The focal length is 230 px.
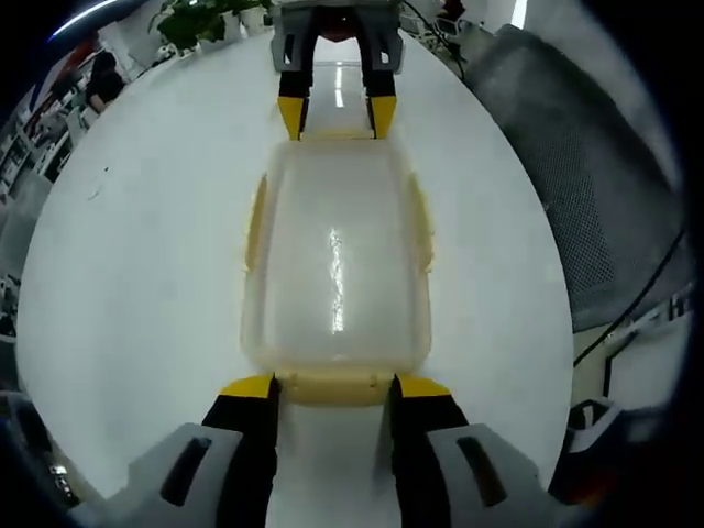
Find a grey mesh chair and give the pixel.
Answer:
(572, 165)

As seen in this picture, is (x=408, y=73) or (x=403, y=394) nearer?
(x=403, y=394)

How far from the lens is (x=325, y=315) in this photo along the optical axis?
0.13 metres

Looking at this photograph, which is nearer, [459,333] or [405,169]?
[459,333]

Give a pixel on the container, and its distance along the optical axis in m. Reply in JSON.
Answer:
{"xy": [337, 274], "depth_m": 0.139}

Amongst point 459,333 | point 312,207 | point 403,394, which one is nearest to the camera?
point 403,394

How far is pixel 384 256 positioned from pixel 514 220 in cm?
13.0

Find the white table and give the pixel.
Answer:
(143, 252)

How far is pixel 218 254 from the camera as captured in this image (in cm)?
15.1

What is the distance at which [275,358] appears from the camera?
0.12m

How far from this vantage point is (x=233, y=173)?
178mm

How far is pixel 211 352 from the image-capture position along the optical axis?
0.13 meters

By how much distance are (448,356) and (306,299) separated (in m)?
0.10

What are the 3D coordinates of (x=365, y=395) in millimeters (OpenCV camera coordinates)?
(10, 68, 110)

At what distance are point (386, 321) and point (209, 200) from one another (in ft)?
0.55

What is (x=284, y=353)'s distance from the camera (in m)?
0.12

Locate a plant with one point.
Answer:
[205, 17]

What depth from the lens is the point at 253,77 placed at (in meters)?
0.26

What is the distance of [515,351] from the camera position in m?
0.13

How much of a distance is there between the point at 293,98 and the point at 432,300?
0.18m

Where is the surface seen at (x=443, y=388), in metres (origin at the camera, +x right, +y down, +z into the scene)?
(0.043, 0.054, 0.086)
